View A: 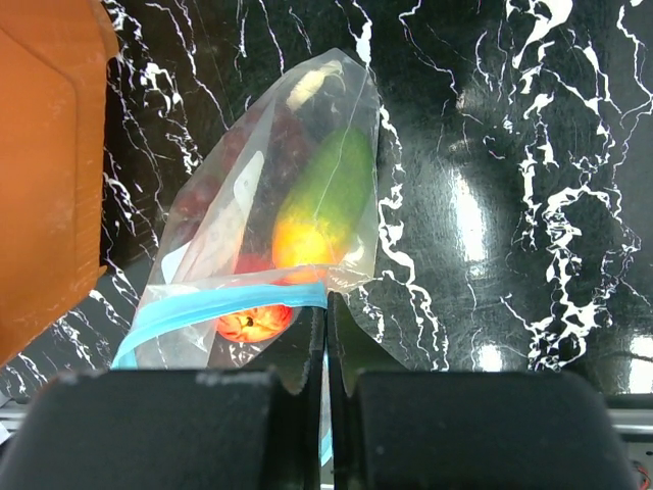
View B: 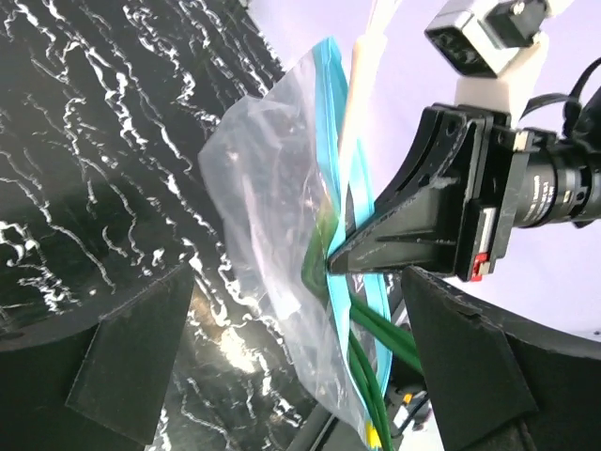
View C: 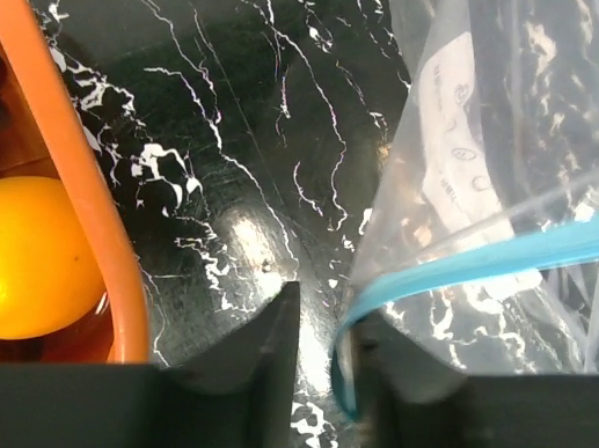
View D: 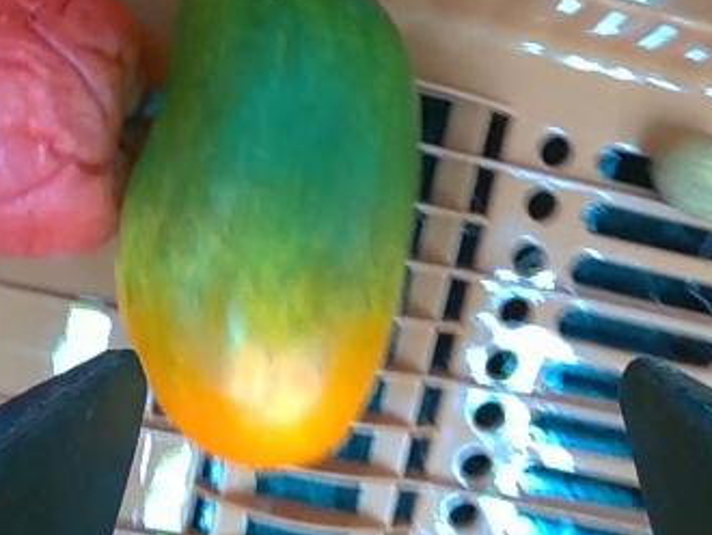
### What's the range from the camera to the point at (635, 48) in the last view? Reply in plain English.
It's about 232 mm away.

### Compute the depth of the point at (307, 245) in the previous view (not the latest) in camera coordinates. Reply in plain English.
It's 317 mm away.

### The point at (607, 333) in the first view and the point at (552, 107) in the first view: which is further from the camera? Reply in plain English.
That's the point at (607, 333) in the first view.

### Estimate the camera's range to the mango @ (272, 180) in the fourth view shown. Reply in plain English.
176 mm from the camera.

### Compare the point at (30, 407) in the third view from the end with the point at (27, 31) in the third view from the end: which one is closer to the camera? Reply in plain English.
That would be the point at (30, 407) in the third view from the end.

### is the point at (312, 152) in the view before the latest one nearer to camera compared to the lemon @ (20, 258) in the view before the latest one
No.

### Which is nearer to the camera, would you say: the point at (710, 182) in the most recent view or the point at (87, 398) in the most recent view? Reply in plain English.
The point at (87, 398) in the most recent view.

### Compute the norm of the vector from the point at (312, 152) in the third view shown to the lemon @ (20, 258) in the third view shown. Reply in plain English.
I'd say 194 mm.

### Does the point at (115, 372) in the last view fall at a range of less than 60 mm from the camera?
No.

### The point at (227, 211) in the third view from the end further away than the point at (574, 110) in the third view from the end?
Yes.

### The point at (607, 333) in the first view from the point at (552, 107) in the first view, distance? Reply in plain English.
The distance is about 211 mm.

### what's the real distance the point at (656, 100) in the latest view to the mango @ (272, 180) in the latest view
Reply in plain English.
I get 124 mm.

